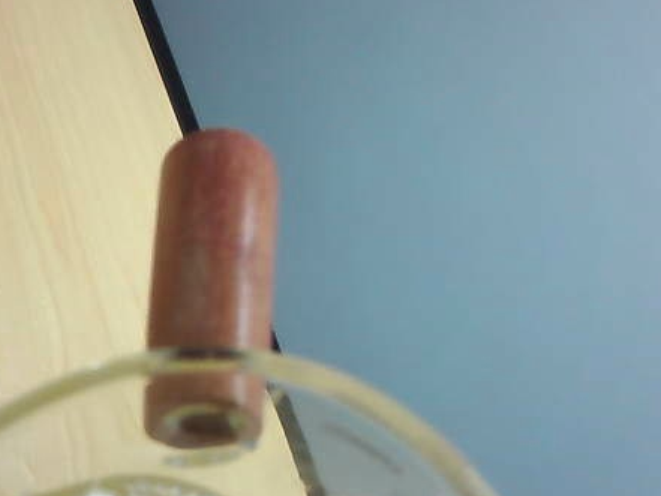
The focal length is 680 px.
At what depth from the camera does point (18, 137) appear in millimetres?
495

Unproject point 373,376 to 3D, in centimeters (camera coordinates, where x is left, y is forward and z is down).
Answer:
(-10.9, 171.1, 32.3)

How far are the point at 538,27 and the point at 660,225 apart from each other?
516 mm

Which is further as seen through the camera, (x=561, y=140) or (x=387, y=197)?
(x=387, y=197)

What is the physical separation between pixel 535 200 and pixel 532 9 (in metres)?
0.43

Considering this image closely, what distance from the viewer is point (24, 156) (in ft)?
1.61

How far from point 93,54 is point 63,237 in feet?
0.76

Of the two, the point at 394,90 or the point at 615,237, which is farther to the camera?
the point at 394,90

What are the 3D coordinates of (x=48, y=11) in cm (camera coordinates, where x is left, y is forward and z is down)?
(25.3, 60.7, -21.3)

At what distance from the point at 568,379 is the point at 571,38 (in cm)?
73.1

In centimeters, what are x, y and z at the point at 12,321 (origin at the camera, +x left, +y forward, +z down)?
(19.3, 41.0, 4.5)

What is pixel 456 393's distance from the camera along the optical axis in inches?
62.10

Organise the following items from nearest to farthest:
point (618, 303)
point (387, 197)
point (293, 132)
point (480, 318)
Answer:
point (618, 303), point (480, 318), point (387, 197), point (293, 132)

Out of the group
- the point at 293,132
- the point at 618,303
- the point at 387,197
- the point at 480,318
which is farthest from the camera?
the point at 293,132

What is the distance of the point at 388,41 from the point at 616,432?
3.524ft

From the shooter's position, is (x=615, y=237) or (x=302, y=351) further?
(x=302, y=351)

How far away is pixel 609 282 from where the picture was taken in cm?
140.8

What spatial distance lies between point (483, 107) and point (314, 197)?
519 mm

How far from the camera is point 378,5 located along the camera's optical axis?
1811 mm

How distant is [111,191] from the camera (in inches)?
21.62

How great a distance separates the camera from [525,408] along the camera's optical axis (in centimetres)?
148.4

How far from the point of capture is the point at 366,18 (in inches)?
72.07

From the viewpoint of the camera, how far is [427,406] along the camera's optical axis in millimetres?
1617
